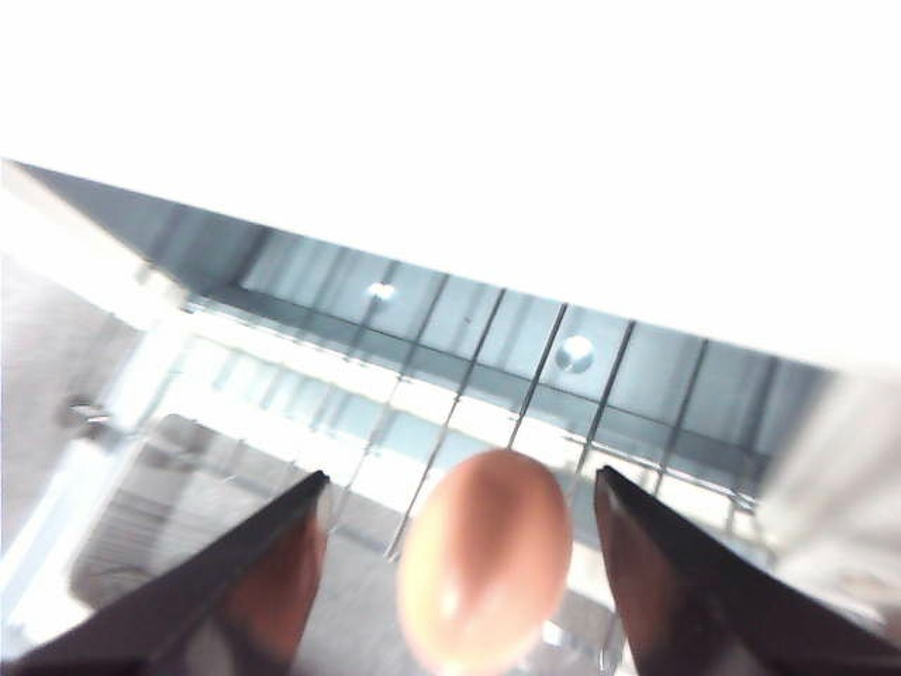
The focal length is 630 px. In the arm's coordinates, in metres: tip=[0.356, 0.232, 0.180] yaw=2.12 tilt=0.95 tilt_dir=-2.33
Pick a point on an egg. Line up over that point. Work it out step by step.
Egg: pixel (483, 566)
Going straight down, the gripper lands at: (511, 529)
Gap right in the image ≈ -0.007 m
Gap up in the image ≈ -0.009 m
Image right, in the arm's axes = (cos(yaw), sin(yaw)) = (cos(2.12), sin(2.12)) = (-0.522, 0.853)
Image up, in the arm's axes = (-sin(yaw), cos(yaw)) = (-0.853, -0.522)
Move = gap right · image right + gap up · image up = -0.007 · (-0.522, 0.853) + (-0.009) · (-0.853, -0.522) = (0.011, -0.001) m
New position = tip + move = (0.356, 0.232) + (0.011, -0.001) = (0.367, 0.231) m
Distance to move = √(0.011² + (-0.001)²) = 0.011 m
Lined up before the move (within 0.02 m)? 0.011 < 0.02, so yes
